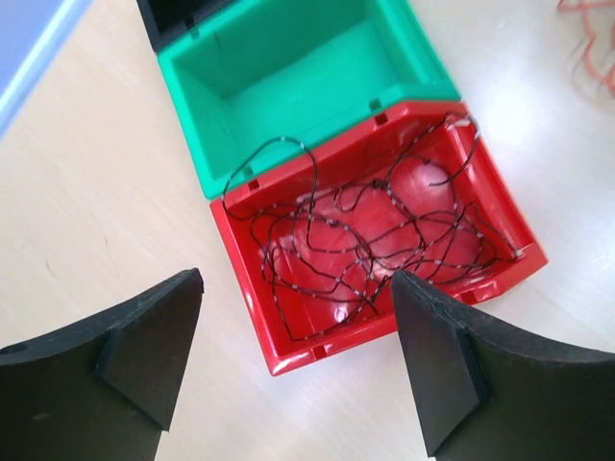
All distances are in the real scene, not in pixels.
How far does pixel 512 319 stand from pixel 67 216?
1.371ft

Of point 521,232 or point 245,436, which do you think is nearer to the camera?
point 521,232

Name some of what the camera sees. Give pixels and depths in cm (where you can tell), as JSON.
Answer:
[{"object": "dark cable", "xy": [365, 240]}, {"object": "red bin", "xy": [235, 264], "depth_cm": 24.5}]

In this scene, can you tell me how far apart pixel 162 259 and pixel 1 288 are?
0.211 metres

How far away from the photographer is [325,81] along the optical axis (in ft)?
1.023

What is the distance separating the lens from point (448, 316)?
0.094 metres

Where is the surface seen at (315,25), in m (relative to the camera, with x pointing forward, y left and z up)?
(0.292, -0.004, 0.165)

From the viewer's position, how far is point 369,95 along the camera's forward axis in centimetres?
30.0

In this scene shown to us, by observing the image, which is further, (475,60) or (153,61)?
(153,61)

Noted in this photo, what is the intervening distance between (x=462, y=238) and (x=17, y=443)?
0.264 m

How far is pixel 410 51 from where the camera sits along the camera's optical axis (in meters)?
0.253

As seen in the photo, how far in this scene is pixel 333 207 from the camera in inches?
11.78

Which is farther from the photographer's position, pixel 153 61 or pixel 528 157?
pixel 153 61

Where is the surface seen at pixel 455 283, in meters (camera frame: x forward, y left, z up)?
(0.256, -0.100, -0.033)

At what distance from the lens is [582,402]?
51 mm

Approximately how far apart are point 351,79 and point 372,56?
2.4cm

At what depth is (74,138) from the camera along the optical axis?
39.0cm

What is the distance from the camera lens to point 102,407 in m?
0.081
